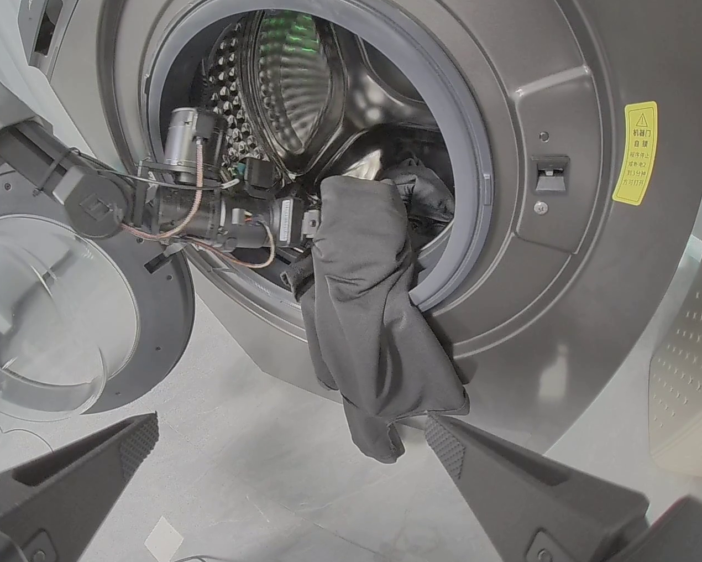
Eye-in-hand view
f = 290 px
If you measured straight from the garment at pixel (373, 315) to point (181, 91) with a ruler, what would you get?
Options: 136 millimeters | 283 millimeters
283 millimeters
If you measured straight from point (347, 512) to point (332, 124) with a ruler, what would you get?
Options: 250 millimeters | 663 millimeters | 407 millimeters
663 millimeters
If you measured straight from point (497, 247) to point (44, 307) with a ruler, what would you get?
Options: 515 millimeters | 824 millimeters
515 millimeters
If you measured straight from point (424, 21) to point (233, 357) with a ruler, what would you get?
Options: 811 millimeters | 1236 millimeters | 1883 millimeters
811 millimeters
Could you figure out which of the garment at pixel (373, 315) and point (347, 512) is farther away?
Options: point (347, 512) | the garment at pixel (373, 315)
point (347, 512)
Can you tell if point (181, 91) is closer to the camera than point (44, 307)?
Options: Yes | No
Yes
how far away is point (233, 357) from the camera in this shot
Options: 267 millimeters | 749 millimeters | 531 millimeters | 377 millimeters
749 millimeters
